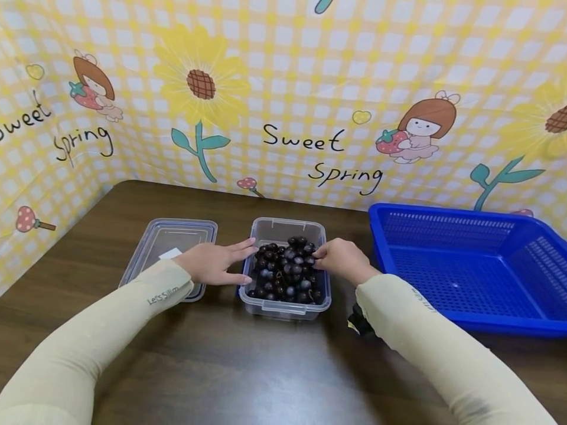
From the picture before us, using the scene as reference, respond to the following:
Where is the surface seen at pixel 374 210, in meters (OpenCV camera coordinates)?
(0.175, -0.003, 0.575)

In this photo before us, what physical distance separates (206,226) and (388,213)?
15.24 inches

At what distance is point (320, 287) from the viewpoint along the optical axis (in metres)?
0.469

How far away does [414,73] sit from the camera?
0.467 meters

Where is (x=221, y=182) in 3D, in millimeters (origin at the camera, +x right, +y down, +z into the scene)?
(-154, -81, 703)

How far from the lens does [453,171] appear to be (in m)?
0.618

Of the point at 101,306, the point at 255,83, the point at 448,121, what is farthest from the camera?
the point at 448,121

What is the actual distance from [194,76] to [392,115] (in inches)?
14.08

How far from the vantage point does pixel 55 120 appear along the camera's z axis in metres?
0.547

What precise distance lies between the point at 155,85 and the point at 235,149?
198 mm

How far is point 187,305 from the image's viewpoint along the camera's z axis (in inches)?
18.93

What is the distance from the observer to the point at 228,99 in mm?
517

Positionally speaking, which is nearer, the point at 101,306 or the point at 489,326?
the point at 101,306

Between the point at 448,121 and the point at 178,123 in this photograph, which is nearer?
the point at 448,121

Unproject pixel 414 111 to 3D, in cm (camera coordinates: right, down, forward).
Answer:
(22.9, -19.7, 52.4)

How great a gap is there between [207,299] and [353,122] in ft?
1.434

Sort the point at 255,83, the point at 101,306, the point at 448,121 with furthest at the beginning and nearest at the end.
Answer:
the point at 448,121 > the point at 255,83 > the point at 101,306

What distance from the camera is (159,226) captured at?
59.9 cm

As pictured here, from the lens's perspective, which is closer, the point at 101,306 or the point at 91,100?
the point at 101,306

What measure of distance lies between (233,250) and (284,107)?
0.966 feet

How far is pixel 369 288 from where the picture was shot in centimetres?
36.8

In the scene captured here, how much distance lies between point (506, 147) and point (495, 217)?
0.166 m

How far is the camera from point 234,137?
22.70 inches
